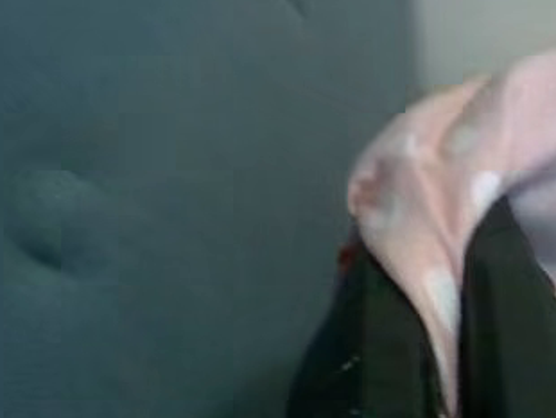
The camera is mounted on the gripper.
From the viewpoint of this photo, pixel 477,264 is 77 millimetres away.
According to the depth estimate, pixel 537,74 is 97 millimetres from the camera.
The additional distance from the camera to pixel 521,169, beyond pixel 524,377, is 26 millimetres.
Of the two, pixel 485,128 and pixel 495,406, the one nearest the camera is pixel 495,406.
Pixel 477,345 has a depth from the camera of 73 millimetres.
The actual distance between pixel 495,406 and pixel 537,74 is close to 49 millimetres.
